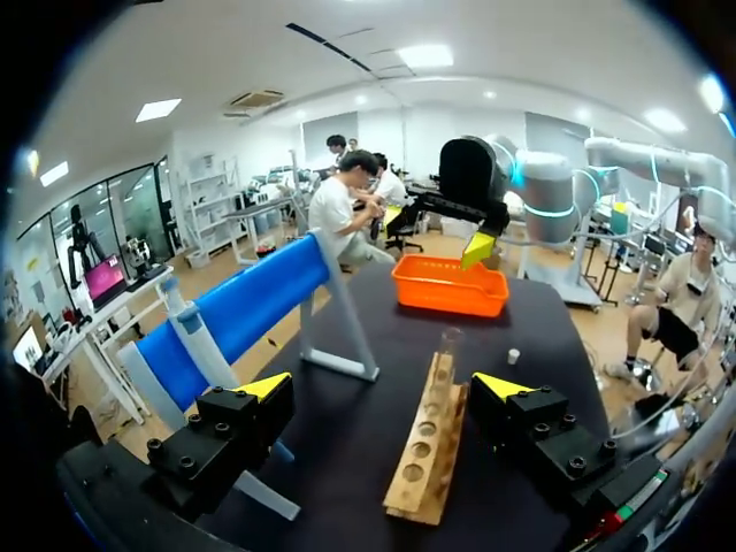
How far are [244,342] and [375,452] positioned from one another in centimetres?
24.2

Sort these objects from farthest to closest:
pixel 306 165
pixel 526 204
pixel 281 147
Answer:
1. pixel 306 165
2. pixel 281 147
3. pixel 526 204

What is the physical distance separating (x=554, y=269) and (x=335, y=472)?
289.0 centimetres

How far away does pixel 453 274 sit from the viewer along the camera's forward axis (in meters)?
0.688

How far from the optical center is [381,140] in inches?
189.62

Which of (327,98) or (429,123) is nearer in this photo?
(327,98)

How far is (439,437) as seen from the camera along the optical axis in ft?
0.779

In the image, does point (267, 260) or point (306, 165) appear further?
point (306, 165)

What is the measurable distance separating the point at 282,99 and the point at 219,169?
72.97 inches

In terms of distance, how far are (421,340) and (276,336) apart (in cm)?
152.8

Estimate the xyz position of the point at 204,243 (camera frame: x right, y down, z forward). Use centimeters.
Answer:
(-310.3, -78.0, 346.6)

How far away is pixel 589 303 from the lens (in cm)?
164.5

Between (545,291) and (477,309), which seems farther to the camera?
(545,291)

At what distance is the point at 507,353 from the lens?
45.5cm

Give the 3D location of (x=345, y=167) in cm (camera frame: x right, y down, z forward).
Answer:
(-22.9, -81.3, 150.5)

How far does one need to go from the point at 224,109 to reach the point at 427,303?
180.28 inches

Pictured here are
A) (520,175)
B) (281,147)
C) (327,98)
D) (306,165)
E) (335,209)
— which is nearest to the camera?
(520,175)

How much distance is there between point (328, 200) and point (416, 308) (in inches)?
42.90

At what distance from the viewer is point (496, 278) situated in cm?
64.2

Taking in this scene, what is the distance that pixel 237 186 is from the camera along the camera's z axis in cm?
405.0

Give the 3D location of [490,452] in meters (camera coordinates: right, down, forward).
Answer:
(0.165, 0.245, 0.273)

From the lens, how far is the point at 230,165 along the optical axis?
3.896m

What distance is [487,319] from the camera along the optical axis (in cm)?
56.4
